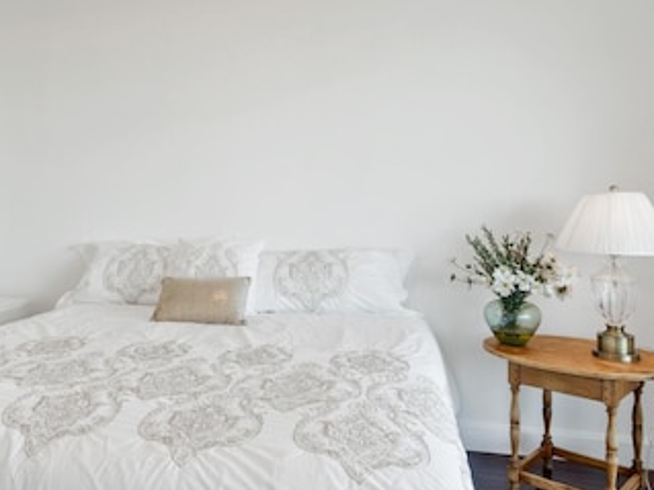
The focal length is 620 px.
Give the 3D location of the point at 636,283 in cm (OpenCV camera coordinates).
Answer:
(136, 16, 301)

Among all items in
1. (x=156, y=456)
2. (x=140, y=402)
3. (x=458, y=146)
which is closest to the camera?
(x=156, y=456)

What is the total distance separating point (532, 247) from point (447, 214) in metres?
0.43

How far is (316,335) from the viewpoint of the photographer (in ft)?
8.39

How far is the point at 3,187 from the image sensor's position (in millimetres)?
3641

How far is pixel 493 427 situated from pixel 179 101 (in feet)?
7.87

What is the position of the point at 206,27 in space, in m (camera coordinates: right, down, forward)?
(-0.70, -1.24, 3.40)

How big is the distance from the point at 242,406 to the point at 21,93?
2889mm

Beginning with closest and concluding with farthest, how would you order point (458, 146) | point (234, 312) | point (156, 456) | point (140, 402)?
point (156, 456), point (140, 402), point (234, 312), point (458, 146)

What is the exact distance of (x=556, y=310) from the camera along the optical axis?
3256 mm

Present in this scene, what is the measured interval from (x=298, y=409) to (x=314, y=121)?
1987 mm

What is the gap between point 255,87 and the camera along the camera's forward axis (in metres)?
3.39

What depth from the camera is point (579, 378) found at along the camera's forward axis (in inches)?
103

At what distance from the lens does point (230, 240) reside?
3.24 metres

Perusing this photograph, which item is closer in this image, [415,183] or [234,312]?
[234,312]

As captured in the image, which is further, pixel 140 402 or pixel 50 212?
pixel 50 212

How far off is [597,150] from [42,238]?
3.10 meters

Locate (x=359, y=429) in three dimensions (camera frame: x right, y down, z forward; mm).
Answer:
(70, 451, 1584)

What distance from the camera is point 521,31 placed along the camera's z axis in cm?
319

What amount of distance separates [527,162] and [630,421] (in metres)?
1.32

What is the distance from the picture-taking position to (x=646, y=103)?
3133 millimetres

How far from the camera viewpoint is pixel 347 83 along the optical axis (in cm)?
332
